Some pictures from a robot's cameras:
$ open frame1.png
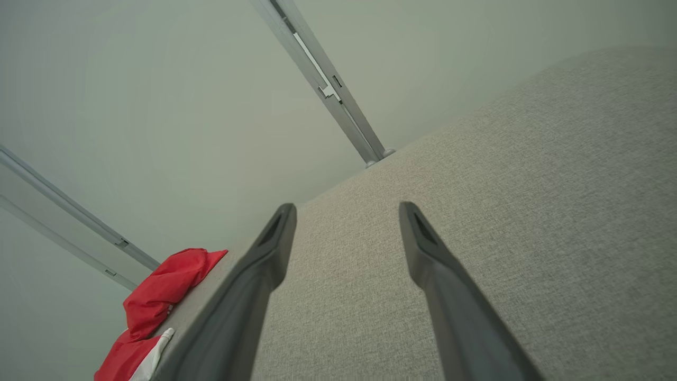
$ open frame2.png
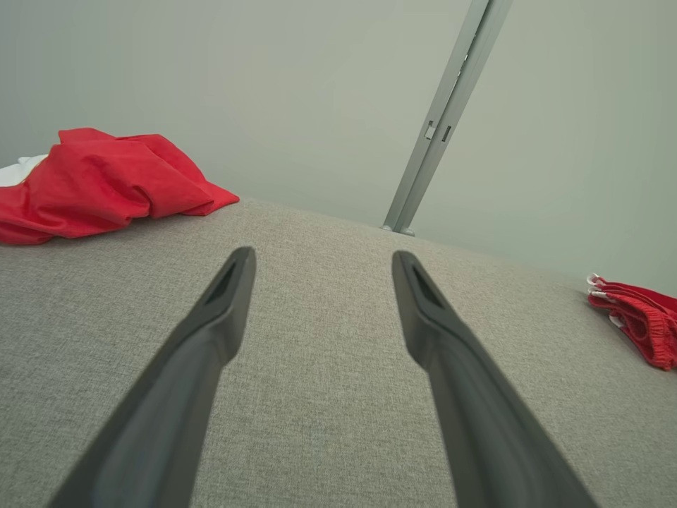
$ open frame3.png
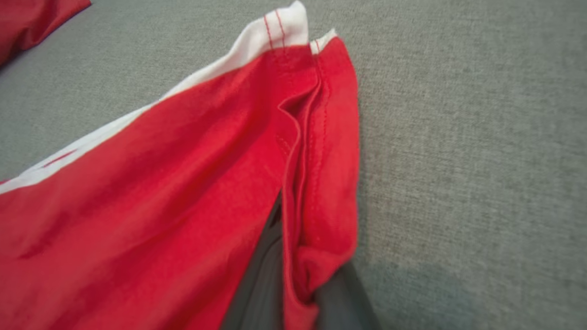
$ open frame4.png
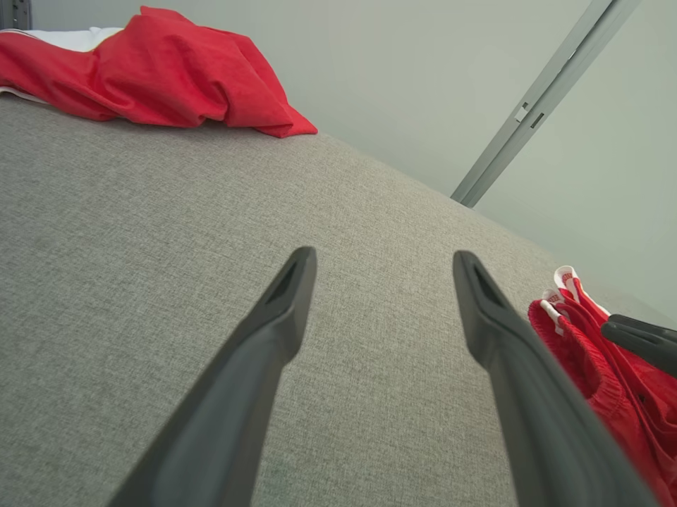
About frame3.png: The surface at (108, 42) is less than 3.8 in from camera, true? no
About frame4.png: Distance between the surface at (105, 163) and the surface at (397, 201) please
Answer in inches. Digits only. 10
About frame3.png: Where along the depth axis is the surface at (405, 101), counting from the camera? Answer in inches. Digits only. 4
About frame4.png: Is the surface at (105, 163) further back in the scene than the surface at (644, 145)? no
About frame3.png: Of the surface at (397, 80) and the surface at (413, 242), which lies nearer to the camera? surface at (413, 242)
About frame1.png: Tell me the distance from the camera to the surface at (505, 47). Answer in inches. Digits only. 23
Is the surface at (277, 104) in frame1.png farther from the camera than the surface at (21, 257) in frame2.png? yes
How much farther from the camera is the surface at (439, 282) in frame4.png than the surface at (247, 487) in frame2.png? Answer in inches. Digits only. 4
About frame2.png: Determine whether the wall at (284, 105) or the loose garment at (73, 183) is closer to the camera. loose garment
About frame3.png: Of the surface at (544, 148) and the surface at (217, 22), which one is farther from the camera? surface at (217, 22)
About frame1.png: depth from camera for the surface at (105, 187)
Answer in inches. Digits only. 31
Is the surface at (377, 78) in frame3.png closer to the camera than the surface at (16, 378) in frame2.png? yes
